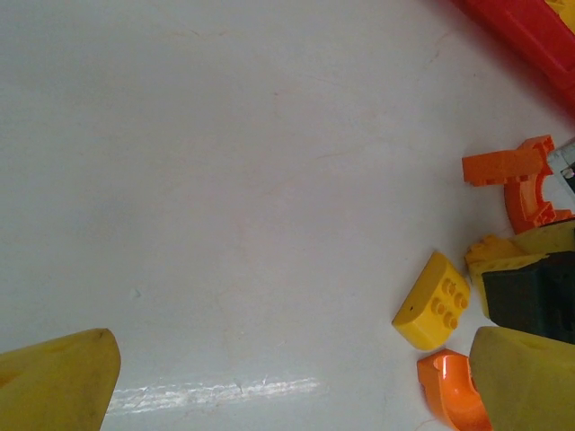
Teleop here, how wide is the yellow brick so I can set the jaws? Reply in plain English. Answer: The yellow brick is roughly 37 mm across.
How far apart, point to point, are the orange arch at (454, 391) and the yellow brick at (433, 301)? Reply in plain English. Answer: The real-world distance between the orange arch and the yellow brick is approximately 73 mm.
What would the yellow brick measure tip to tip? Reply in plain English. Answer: A ruler laid along the yellow brick would read about 60 mm.
